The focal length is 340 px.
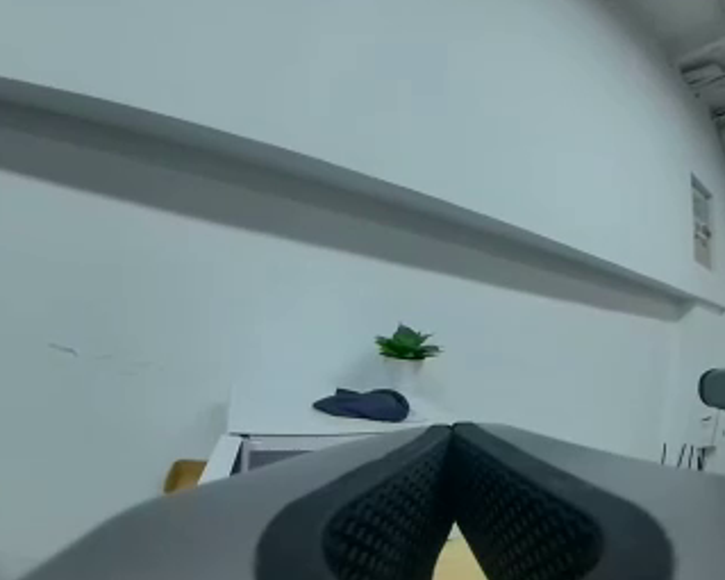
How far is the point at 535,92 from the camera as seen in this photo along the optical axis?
90.4 centimetres

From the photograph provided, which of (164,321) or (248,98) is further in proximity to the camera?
(164,321)

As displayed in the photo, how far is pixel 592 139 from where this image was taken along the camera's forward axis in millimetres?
1000

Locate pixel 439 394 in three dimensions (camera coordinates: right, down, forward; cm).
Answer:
(21.5, 30.7, 96.3)

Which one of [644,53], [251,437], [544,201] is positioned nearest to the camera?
[251,437]

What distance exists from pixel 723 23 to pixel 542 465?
9.050ft

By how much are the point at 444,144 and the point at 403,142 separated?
11.5 centimetres

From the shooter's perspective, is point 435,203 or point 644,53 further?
point 644,53

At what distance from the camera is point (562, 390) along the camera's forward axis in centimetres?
113.1

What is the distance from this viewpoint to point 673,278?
120.1 centimetres

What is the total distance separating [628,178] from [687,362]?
1398 millimetres

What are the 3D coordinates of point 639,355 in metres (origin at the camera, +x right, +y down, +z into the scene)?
(1.336, 0.360, 1.328)

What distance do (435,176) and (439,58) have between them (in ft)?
1.157

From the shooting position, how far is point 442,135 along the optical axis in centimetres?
78.8

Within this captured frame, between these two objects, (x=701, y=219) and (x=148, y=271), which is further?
(x=701, y=219)

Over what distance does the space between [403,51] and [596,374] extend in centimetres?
139.1

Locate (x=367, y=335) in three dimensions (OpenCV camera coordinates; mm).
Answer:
(10, 118, 897)

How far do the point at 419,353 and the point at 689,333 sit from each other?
6.693 feet

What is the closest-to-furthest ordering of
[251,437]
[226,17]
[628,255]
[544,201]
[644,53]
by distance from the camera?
1. [251,437]
2. [226,17]
3. [544,201]
4. [628,255]
5. [644,53]

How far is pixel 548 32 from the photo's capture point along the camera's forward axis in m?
0.947

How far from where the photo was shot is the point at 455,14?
2.652 ft

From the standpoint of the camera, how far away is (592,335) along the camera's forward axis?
1.193 m

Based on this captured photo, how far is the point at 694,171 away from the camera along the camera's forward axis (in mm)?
1375
